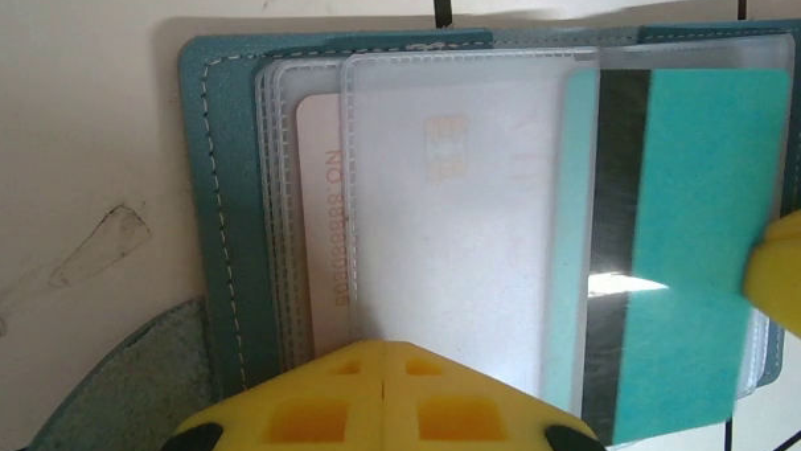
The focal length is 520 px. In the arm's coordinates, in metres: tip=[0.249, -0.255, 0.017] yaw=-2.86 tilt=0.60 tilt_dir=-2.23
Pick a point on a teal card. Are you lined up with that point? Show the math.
Teal card: at (695, 226)
Where the gripper would land if it went straight down: (360, 347)
Error right in the image ≈ 0.072 m
Error up in the image ≈ 0.021 m
Image right, in the arm's axes = (cos(yaw), sin(yaw)) = (cos(-2.86), sin(-2.86)) = (-0.961, -0.278)
Image up, in the arm's axes = (-sin(yaw), cos(yaw)) = (0.278, -0.961)
Move = error right × image right + error up × image up = 0.072 × (-0.961, -0.278) + 0.021 × (0.278, -0.961) = (-0.063, -0.040) m
Target = tip + move = (0.249, -0.255) + (-0.063, -0.040) = (0.186, -0.295) m
Distance to move = √((-0.063)² + (-0.040)²) = 0.075 m
Lined up (within 0.02 m)? 0.075 ≥ 0.02, so no
